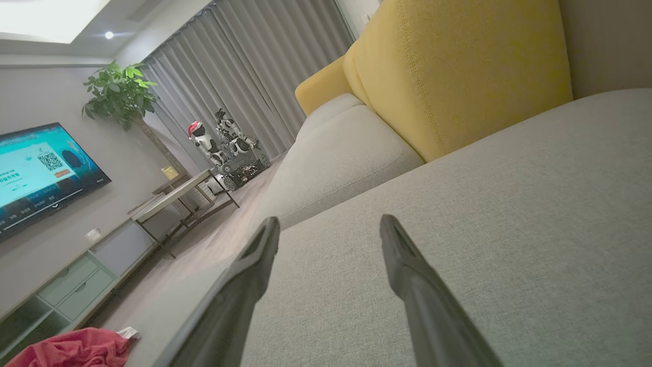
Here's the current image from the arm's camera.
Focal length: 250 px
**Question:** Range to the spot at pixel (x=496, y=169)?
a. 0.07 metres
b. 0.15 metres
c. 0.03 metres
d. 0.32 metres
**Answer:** d. 0.32 metres

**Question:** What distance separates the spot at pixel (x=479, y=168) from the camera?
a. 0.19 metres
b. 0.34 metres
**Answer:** b. 0.34 metres

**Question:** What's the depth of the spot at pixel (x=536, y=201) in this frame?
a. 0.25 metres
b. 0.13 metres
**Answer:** a. 0.25 metres

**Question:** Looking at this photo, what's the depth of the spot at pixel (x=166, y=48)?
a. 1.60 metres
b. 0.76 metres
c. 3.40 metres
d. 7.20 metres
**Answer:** c. 3.40 metres

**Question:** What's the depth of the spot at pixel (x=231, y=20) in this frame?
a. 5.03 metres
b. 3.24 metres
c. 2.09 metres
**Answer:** b. 3.24 metres

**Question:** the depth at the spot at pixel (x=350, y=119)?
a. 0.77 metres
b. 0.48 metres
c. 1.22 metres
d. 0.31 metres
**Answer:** c. 1.22 metres

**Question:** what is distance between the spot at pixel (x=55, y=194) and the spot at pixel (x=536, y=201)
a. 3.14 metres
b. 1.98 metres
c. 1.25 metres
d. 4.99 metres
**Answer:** a. 3.14 metres

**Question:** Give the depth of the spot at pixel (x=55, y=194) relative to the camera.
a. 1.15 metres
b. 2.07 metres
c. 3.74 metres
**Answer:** b. 2.07 metres

